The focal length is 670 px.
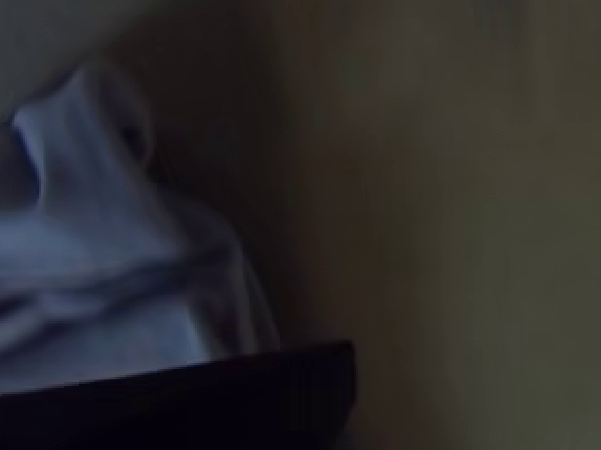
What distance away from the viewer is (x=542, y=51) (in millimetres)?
155

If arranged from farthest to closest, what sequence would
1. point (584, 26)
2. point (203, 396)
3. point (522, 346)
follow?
point (522, 346) → point (584, 26) → point (203, 396)

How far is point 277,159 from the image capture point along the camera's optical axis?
17.4 centimetres

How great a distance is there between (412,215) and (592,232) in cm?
4.8

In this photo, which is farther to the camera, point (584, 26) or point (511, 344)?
point (511, 344)

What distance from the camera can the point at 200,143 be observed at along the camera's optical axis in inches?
6.96

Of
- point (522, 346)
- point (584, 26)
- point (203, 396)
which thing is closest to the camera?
point (203, 396)

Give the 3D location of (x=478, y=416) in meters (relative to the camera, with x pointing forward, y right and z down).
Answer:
(0.179, 0.048, 0.055)

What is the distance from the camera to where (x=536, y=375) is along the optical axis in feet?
0.569

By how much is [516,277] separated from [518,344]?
0.020 meters

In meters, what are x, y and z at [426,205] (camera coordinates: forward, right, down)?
(0.169, 0.032, -0.005)

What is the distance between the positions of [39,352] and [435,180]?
0.111 metres

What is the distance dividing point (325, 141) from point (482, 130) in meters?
0.040

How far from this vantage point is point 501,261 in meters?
0.168

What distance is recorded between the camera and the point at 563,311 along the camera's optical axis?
16.8 cm

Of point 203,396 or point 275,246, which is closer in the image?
point 203,396

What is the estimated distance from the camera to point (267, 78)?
170 mm

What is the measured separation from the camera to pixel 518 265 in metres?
0.168

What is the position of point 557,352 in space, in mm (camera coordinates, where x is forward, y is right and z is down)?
(171, 69, 36)

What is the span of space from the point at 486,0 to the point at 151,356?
11.8 cm

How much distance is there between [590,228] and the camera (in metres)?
0.162

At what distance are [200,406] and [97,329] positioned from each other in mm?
82

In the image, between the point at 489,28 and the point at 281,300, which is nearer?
the point at 489,28
